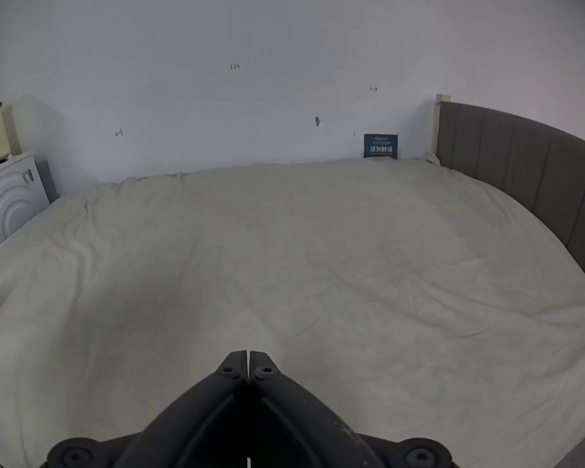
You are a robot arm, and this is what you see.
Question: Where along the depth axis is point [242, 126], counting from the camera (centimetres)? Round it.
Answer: Roughly 104 cm from the viewpoint.

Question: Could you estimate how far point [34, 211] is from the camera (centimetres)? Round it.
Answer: That's 86 cm.

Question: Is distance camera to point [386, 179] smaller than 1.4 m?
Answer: Yep

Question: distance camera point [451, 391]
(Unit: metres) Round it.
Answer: The depth is 0.23 m.

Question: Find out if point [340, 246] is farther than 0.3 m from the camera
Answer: Yep

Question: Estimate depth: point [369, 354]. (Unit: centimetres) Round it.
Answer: Roughly 29 cm from the viewpoint.

